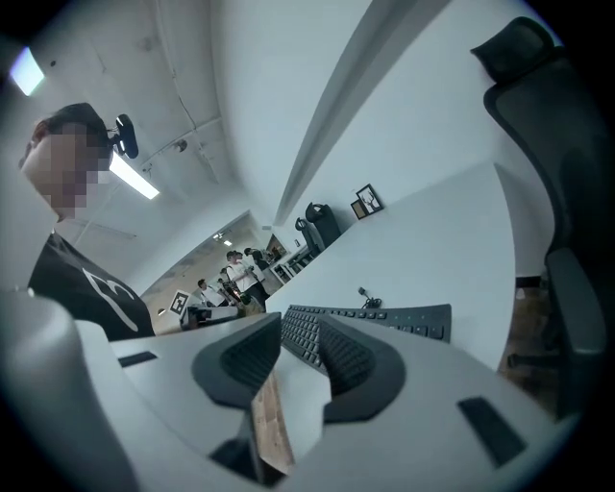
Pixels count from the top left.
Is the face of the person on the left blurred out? Yes, that person's face is pixelated.
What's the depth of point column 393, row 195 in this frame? about 31.5 inches
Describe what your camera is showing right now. A fisheye view past two dark gripper jaws shows a black keyboard on a white desk, with a black office chair on the right, a person in a dark top on the left and more people in the background.
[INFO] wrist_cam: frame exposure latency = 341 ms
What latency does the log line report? 341 ms
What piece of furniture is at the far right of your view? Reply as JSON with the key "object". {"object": "office chair"}
